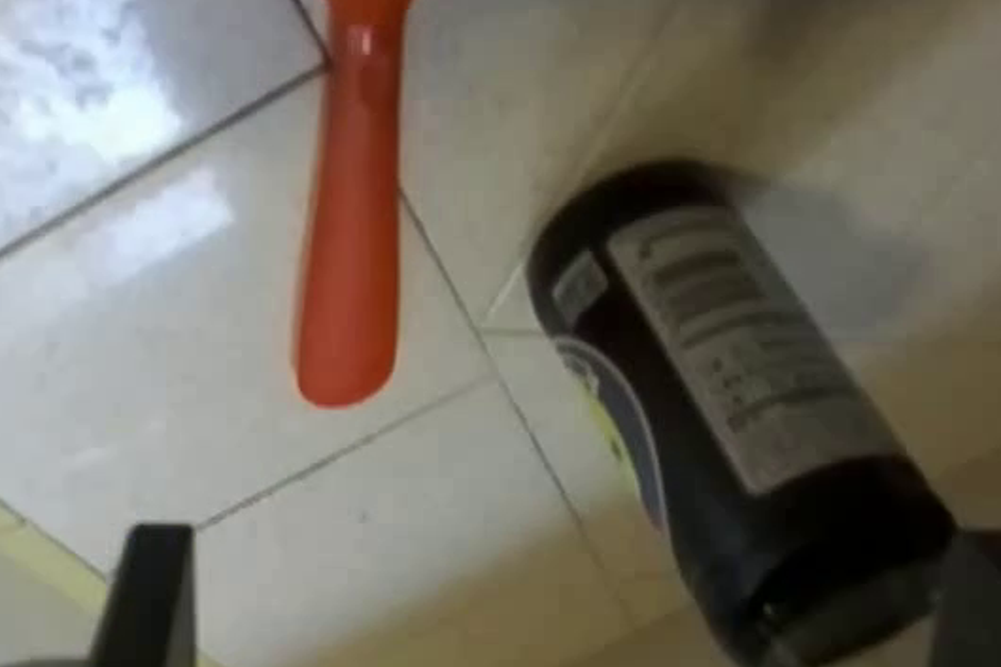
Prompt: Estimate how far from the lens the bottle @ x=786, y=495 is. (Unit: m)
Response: 0.240 m

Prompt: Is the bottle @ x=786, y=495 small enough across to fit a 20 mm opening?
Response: No

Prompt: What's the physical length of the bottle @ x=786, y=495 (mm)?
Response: 102 mm

